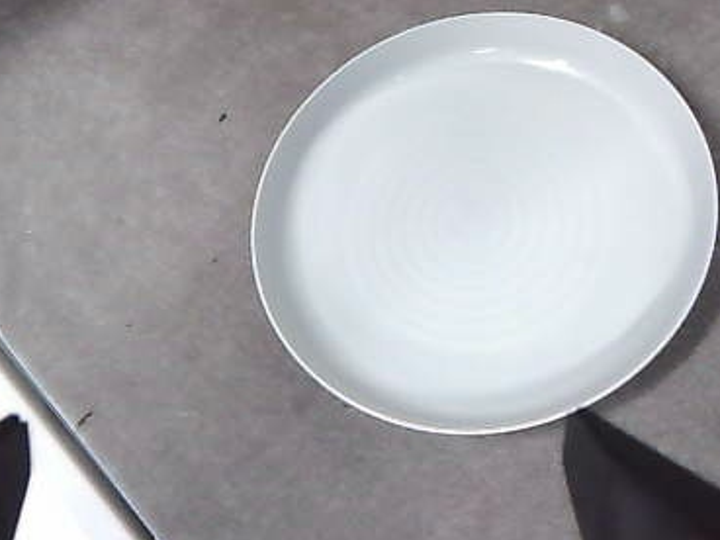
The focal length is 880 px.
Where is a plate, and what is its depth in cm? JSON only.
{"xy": [484, 216], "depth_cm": 37.0}
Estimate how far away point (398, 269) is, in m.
0.37
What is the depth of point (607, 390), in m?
0.31
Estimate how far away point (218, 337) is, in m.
0.39
